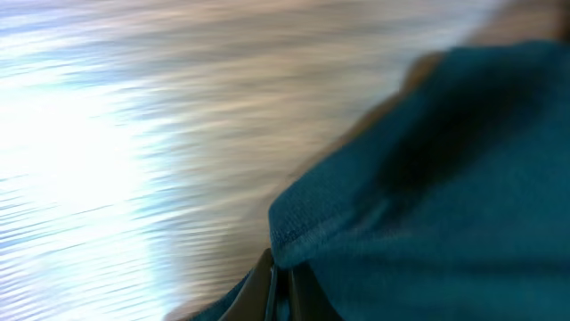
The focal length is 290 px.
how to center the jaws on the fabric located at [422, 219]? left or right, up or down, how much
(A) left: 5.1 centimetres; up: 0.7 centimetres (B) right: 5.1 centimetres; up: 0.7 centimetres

B

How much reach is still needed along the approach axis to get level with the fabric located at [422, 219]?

1.5 centimetres

